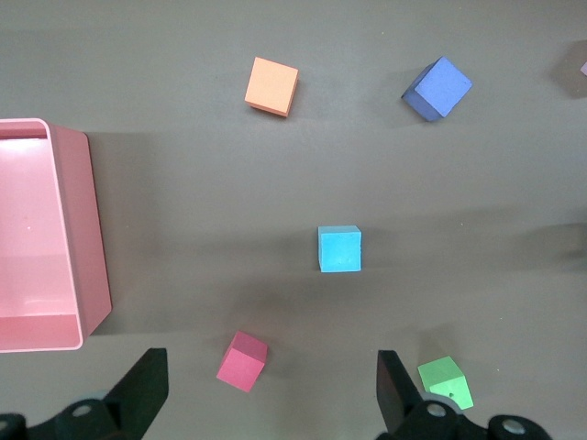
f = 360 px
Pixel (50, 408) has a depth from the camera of 634 millimetres.
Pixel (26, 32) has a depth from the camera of 521 millimetres.
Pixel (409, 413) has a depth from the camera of 110 millimetres.
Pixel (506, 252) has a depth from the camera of 593 millimetres.
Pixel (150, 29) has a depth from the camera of 522 millimetres.
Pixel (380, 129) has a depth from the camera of 554 millimetres.
